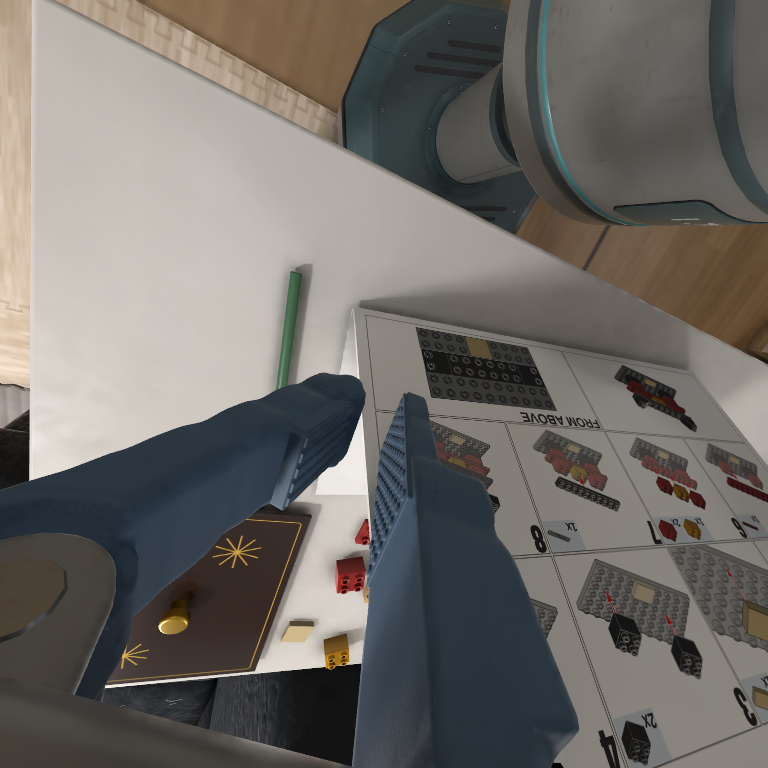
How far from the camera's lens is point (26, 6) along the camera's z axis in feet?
2.04

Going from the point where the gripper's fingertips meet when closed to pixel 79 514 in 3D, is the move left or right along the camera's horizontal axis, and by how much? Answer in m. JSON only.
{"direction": "left", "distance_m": 0.047}

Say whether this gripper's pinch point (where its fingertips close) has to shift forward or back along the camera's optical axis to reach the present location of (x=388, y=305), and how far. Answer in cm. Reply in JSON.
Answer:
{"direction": "forward", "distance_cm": 13.1}

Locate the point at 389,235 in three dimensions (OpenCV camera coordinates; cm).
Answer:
(0.4, -11.2, 25.2)

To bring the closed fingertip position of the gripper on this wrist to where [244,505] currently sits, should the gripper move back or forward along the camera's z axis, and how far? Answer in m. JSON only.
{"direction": "back", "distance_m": 0.060}

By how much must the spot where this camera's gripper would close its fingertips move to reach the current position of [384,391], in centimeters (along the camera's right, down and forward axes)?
(-0.2, -1.2, 7.9)

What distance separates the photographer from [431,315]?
0.29 m

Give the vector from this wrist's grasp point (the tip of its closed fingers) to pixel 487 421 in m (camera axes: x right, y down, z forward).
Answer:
(0.072, 0.010, 0.095)

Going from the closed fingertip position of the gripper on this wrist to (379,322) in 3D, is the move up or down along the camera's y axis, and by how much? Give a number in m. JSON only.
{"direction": "up", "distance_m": 0.065}

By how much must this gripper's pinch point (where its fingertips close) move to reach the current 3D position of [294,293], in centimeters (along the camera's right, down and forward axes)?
(-6.8, -8.3, 10.0)

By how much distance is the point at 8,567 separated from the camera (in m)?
0.04

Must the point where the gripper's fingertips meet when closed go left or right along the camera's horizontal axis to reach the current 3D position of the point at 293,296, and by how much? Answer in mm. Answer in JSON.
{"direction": "left", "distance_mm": 69}

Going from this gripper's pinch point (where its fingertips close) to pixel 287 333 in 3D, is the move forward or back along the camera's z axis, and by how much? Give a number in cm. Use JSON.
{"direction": "forward", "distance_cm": 11.1}

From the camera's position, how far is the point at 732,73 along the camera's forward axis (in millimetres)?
192

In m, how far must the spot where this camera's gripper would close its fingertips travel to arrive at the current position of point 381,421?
0.07

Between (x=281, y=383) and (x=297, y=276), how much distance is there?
0.09 metres

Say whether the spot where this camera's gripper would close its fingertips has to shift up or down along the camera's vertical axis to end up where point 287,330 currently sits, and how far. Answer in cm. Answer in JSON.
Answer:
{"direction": "up", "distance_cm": 5.7}

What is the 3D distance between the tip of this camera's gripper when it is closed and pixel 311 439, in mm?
57
